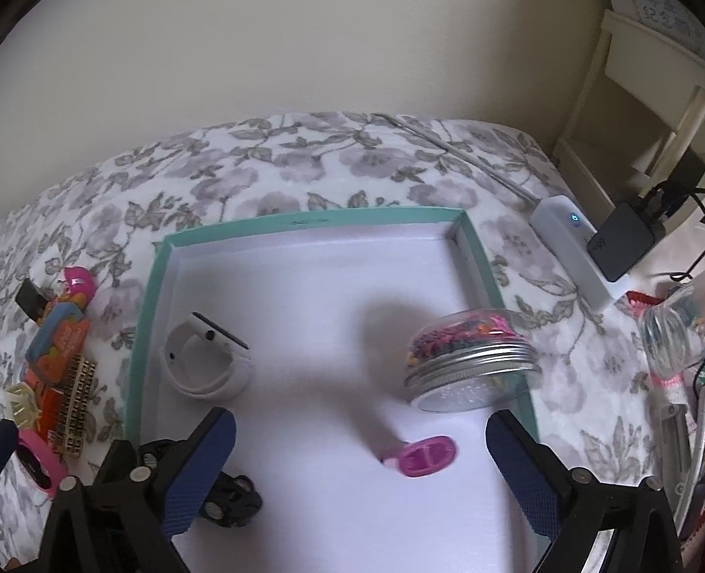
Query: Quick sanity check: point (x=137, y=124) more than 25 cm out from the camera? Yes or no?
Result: Yes
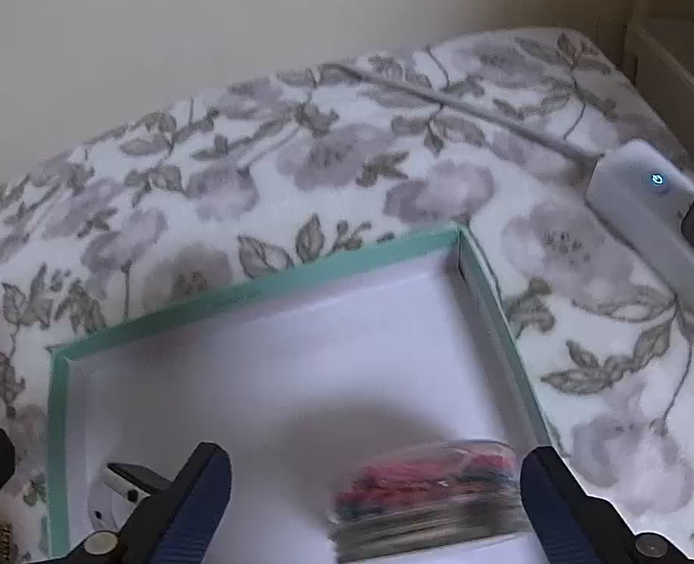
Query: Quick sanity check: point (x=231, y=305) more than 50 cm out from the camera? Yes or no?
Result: No
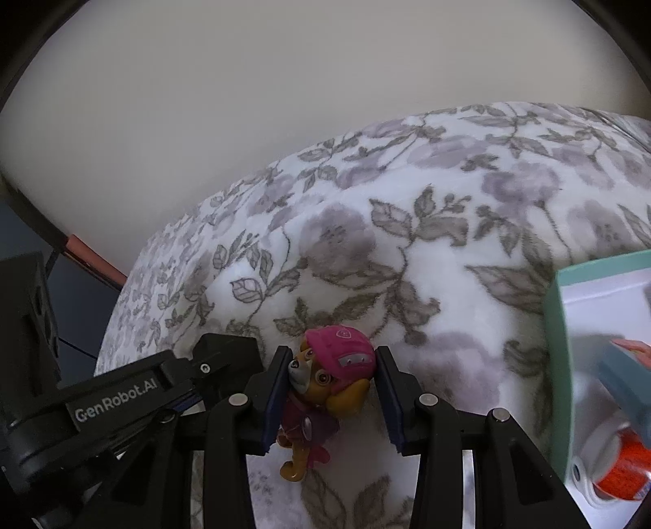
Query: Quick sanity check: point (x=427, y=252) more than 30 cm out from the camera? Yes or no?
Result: No
